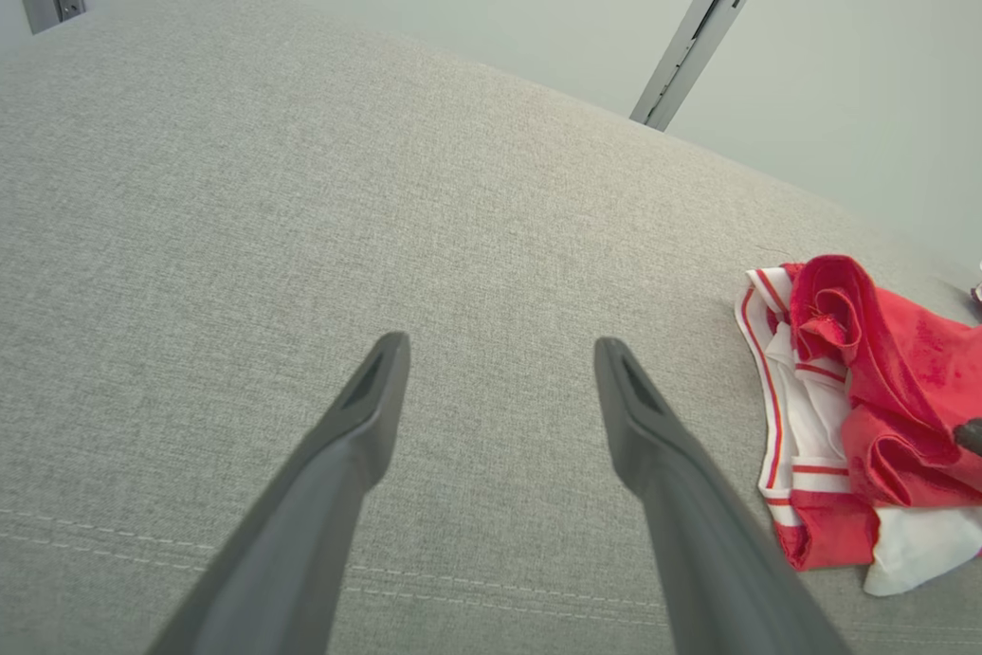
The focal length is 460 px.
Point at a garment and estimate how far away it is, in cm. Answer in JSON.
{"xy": [914, 380], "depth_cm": 21.6}
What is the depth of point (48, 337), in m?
0.169
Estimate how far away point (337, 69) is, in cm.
34.2
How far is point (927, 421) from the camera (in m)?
0.215
